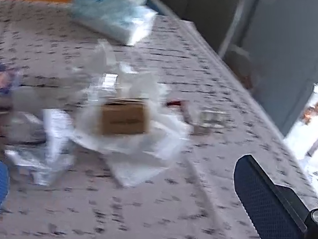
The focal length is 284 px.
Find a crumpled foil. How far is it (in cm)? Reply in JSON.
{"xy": [37, 154], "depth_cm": 22.0}
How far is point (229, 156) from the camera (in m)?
0.325
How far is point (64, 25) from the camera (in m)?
0.530
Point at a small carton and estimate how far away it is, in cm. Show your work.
Location: (124, 118)
Opposite edges: (100, 117), (150, 117)
Size in pixels = 150 - 100 = 50 px
True size ≈ 4.7 cm
Distance = focal length × true size / size in pixels = 284 × 4.7 / 50 = 26.7 cm
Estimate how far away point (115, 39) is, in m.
0.519
